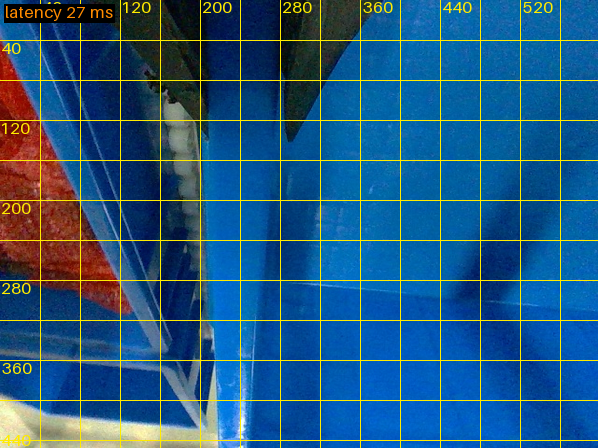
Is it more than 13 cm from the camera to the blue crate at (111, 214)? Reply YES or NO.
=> YES
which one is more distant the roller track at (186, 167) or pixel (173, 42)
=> The roller track at (186, 167)
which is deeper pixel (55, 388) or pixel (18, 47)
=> Pixel (55, 388)
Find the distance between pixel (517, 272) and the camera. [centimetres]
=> 32.4 cm
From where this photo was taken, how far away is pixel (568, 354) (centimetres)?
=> 30.9 cm
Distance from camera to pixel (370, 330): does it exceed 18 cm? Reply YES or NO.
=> YES
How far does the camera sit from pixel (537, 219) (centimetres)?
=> 29.6 cm
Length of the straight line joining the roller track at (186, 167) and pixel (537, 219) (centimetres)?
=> 35.5 cm
